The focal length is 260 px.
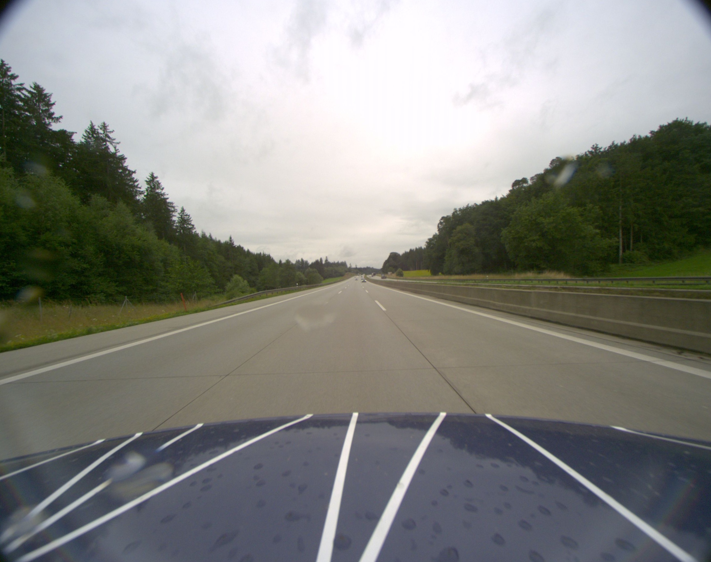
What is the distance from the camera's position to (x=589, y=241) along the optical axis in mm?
44449

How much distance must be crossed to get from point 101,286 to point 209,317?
2503 centimetres

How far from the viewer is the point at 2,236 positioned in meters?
20.1

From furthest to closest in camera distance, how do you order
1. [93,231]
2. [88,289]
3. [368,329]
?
[93,231], [88,289], [368,329]

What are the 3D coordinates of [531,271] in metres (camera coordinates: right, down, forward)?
(32.67, -1.76, 48.00)

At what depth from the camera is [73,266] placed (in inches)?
967

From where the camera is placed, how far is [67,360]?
6.23 metres

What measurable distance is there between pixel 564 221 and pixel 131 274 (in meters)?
66.2

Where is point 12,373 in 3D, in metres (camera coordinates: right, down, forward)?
(-7.07, 1.91, 5.33)

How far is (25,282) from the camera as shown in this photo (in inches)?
878

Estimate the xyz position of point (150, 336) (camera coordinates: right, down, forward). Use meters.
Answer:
(-6.90, 1.89, 8.73)

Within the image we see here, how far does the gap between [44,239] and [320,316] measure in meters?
29.2

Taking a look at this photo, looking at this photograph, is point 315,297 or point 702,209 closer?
point 315,297

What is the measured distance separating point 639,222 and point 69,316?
93.4 metres

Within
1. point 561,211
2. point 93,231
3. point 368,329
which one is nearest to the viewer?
point 368,329

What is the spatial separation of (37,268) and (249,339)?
30.5 m

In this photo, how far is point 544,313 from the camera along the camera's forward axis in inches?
343

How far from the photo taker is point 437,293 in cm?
2035

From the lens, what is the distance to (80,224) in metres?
27.4

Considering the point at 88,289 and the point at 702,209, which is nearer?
the point at 88,289

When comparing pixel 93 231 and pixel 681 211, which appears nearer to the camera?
pixel 93 231

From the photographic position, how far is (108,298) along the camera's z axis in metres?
30.7

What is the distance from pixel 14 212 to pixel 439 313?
33.2 meters
